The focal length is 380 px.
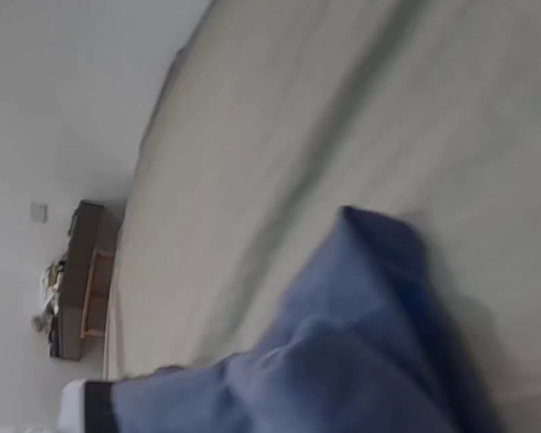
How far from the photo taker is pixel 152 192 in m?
0.91

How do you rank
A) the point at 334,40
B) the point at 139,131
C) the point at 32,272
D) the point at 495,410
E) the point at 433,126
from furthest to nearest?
the point at 32,272
the point at 139,131
the point at 334,40
the point at 433,126
the point at 495,410

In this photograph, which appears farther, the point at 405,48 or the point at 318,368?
the point at 405,48

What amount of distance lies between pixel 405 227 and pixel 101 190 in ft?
6.81

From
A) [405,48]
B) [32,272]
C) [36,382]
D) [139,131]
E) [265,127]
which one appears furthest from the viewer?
[32,272]

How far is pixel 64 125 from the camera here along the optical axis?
5.325ft

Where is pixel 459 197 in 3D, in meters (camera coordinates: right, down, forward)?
(0.065, -0.009, 0.126)

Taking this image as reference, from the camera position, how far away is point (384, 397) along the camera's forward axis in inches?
3.90

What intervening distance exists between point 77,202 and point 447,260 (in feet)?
7.31

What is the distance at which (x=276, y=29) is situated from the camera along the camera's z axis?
39.0 centimetres

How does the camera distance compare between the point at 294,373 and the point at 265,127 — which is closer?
the point at 294,373

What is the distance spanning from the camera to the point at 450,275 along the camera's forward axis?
12.0 centimetres

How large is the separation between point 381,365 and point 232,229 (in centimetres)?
22.2

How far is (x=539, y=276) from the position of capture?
9.1cm

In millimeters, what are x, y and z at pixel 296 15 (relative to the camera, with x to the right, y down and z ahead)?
(15, -195, 348)

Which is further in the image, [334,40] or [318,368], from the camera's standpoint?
[334,40]

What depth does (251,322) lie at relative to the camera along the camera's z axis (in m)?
0.24

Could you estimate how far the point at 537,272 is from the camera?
0.301ft

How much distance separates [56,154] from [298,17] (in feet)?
5.79

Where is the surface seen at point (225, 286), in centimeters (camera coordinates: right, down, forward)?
(-3.6, 5.2, 29.6)

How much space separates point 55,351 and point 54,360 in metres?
0.10

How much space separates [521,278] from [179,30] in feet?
4.91

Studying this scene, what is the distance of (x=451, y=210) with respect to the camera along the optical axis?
0.13m
